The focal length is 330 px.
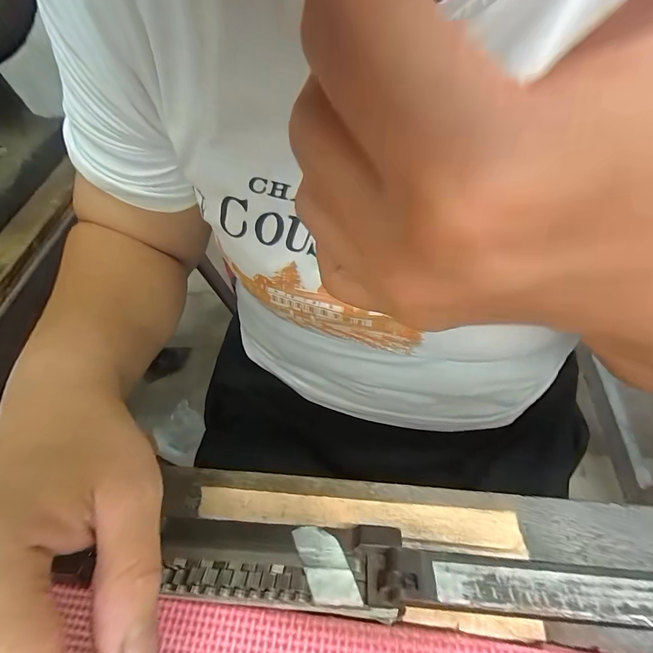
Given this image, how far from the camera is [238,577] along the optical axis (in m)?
0.159

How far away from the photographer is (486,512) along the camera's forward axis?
0.591 feet

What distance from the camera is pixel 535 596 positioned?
145 mm

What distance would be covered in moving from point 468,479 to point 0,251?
51.4cm

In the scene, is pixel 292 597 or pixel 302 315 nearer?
pixel 292 597

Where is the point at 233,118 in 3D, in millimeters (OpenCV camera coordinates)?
(-46, -103, 167)

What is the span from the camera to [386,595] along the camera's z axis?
148 mm

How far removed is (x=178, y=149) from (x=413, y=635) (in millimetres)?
276

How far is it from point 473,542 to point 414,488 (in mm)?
37

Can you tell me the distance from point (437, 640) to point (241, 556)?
0.096m

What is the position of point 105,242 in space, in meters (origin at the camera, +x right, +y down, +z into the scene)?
(-0.172, -0.065, 0.260)

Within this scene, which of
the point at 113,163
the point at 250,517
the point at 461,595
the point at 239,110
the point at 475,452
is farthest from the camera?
the point at 475,452

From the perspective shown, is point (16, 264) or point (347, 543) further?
point (16, 264)

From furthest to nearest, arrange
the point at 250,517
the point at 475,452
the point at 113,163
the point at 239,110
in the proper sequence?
the point at 475,452 > the point at 113,163 > the point at 250,517 > the point at 239,110

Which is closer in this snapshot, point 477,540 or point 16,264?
point 477,540

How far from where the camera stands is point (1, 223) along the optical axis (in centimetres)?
35.6

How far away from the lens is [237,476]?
0.680 feet

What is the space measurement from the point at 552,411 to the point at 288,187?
324 mm

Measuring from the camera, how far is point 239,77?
157 millimetres

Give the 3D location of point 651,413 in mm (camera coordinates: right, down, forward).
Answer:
(712, 191, 735)

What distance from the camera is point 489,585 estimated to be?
147 mm

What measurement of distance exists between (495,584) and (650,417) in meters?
0.871

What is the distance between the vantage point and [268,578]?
0.518 ft
